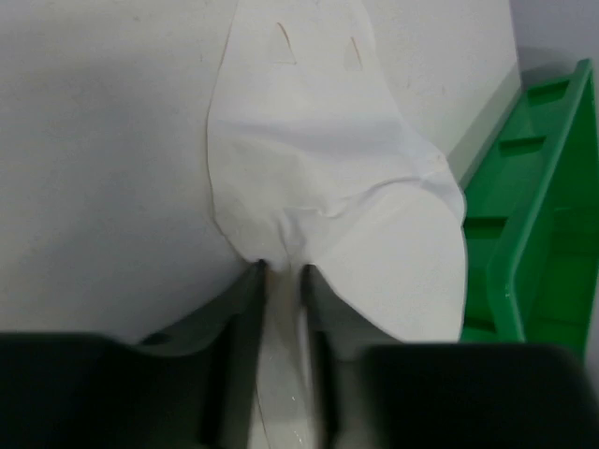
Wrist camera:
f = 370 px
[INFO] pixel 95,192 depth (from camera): 4.3 in.
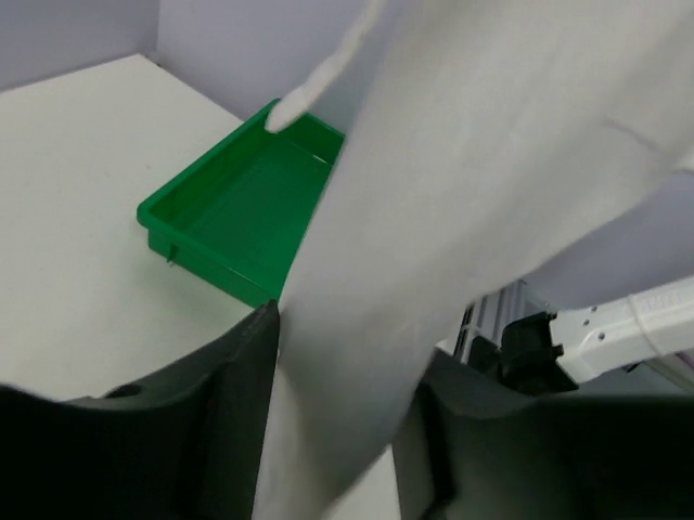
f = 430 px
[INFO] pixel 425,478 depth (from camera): 3.5 in.
